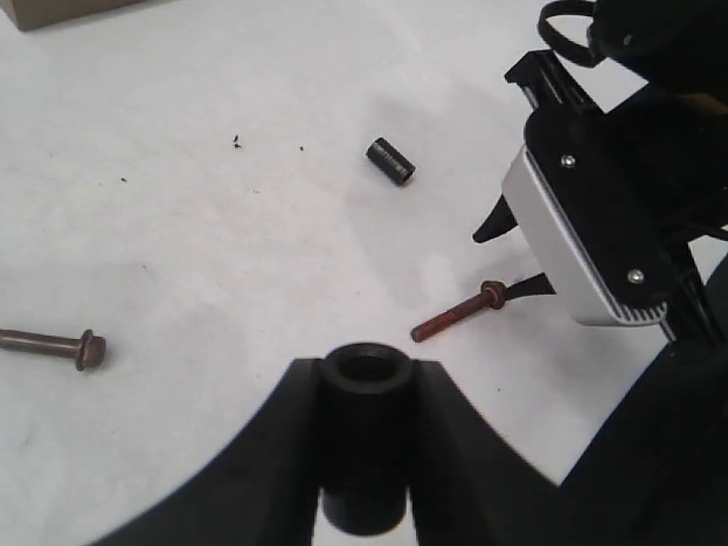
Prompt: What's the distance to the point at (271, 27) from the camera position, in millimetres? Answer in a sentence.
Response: In this image, the depth of the point at (271, 27) is roughly 434 millimetres.

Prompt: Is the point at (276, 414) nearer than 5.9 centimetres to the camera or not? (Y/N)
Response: N

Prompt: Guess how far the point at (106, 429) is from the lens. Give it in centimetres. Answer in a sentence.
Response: The point at (106, 429) appears at a camera distance of 27.4 centimetres.

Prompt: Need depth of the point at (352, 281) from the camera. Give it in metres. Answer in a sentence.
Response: In camera coordinates, the point at (352, 281) has a depth of 0.353 metres.

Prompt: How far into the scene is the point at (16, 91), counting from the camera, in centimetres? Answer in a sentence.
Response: From the viewpoint of this photo, the point at (16, 91) is 34.0 centimetres away.

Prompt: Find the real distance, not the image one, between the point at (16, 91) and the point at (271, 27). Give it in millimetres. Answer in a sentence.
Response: The point at (16, 91) and the point at (271, 27) sit about 183 millimetres from each other.

